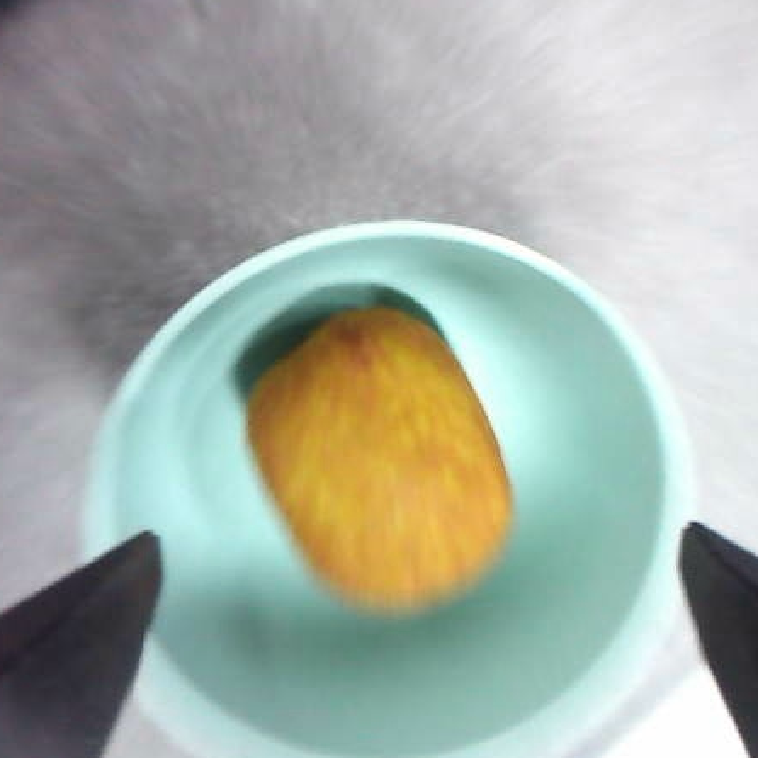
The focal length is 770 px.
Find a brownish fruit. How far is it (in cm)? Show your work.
Pixel: (371, 439)
Endpoints: (314, 334), (453, 593)
Span in the image = √((453 - 314)² + (593 - 334)²) = 294 px
Physical span ≈ 6.7 cm
Distance from the camera = focal length × physical span / span in the image = 770 × 6.7 / 294 = 17.5 cm
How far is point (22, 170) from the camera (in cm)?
18.9
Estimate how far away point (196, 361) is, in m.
0.170
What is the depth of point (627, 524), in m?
0.184
